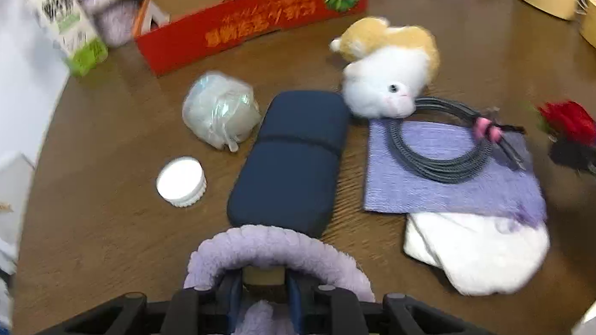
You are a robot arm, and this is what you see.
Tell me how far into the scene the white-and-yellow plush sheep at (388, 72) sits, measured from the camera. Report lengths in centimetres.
Approx. 23.0 centimetres.
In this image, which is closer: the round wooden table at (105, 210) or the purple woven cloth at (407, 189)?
The purple woven cloth.
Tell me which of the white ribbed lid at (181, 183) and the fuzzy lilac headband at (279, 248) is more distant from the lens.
The white ribbed lid.
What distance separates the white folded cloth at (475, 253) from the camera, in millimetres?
Approx. 169 millimetres.
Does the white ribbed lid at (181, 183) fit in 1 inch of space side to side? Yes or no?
No.
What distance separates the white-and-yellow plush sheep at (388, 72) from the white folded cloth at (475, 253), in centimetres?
Approx. 15.4 centimetres.
